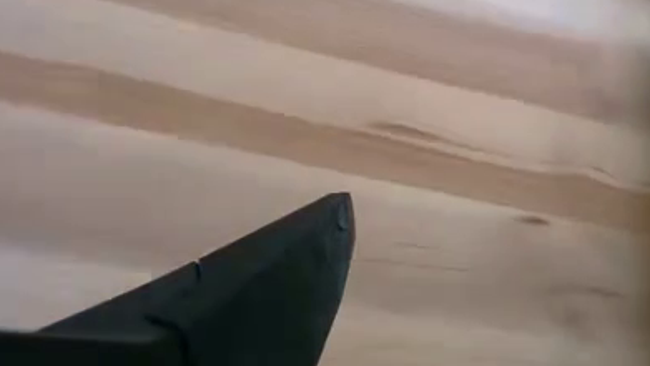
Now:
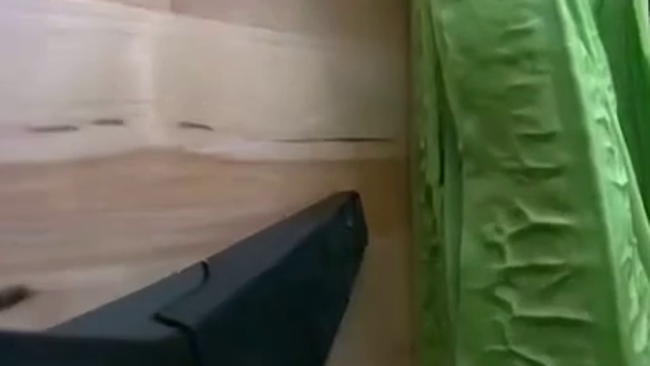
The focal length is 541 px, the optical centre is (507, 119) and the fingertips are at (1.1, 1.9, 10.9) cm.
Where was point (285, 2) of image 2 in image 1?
[633, 115]
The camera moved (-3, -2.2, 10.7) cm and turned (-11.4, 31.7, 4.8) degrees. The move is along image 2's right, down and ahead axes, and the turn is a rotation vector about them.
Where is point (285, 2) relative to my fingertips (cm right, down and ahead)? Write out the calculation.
In image 1: (633, 115)
Lens distortion: small, but there's too little parallax to triangulate reliably
Depth by eye ≈ 10.3 cm
Right of the camera = (x − centre x) × depth ÷ focal length = (285 − 507) × 10.3 ÷ 541 = -4.2 cm
Down from the camera = (y − centre y) × depth ÷ focal length = (2 − 119) × 10.3 ÷ 541 = -2.2 cm
Offset = (right, down, depth) − fingertips = (-4.2, -2.2, 10.3) − (1.1, 1.9, 10.9) = (-5.3, -4.1, -0.6) cm
Between the fingers? no
